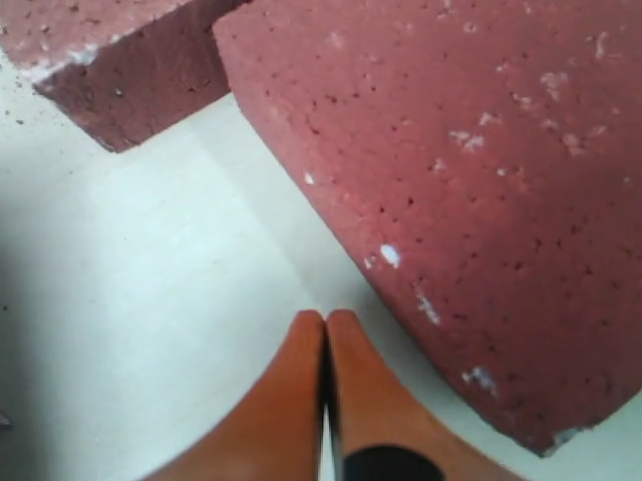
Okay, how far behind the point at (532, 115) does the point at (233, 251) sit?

4.2 centimeters

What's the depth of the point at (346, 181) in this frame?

10.8 centimeters

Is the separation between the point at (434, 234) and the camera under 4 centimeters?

no

